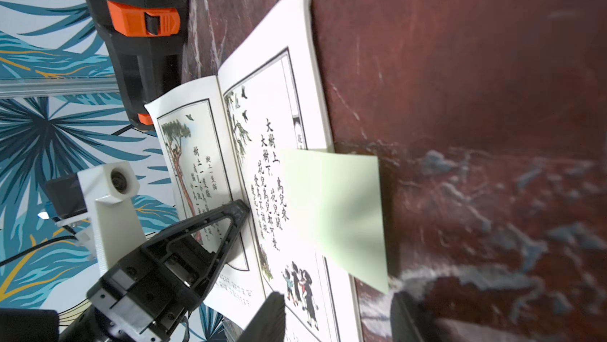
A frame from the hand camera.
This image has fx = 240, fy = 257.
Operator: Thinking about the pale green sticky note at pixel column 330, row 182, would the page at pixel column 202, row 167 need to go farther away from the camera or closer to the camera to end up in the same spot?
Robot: closer
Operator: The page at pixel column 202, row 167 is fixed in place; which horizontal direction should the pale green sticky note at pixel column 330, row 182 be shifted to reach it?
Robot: left
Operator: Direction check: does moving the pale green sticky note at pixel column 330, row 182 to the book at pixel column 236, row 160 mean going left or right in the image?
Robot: left
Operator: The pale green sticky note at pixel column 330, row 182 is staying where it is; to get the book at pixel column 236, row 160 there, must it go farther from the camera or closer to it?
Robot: closer
